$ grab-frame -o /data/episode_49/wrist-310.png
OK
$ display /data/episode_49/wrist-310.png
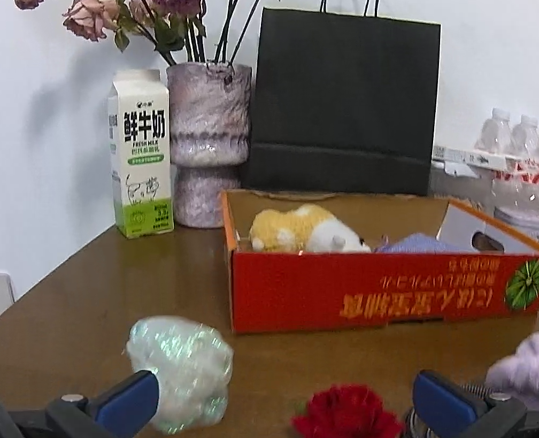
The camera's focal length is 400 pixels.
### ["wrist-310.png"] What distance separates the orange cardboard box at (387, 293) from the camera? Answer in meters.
0.309 m or so.

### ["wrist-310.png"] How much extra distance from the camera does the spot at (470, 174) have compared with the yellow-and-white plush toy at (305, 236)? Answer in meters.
The spot at (470, 174) is 0.079 m farther back.

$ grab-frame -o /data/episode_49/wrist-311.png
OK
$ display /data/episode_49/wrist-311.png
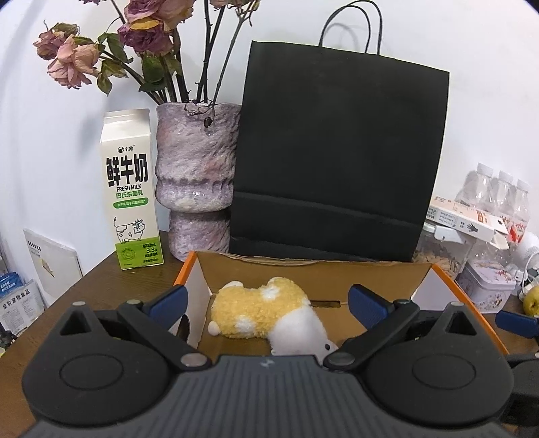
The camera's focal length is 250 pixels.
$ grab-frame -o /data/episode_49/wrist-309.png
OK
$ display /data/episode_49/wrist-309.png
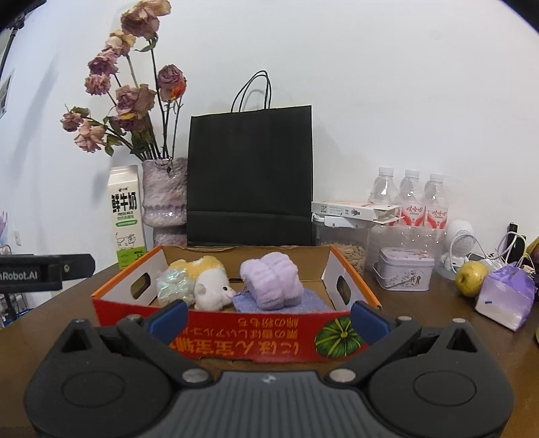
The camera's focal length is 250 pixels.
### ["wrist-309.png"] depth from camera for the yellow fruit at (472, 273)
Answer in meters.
Roughly 0.339 m.

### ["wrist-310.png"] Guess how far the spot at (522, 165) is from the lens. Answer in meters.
Estimated at 0.571 m.

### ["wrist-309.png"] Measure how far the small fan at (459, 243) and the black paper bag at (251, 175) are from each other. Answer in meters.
Estimated: 0.460 m.

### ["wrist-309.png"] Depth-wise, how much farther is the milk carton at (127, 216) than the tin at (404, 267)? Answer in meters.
By about 0.077 m.

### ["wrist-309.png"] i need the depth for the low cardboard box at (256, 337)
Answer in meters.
That's 0.238 m.

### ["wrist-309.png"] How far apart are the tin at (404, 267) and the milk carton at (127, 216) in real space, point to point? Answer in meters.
Looks like 0.567 m.

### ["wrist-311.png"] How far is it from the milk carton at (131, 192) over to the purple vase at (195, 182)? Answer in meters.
0.092 m or so.

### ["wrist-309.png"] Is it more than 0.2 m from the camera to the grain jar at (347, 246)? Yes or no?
yes

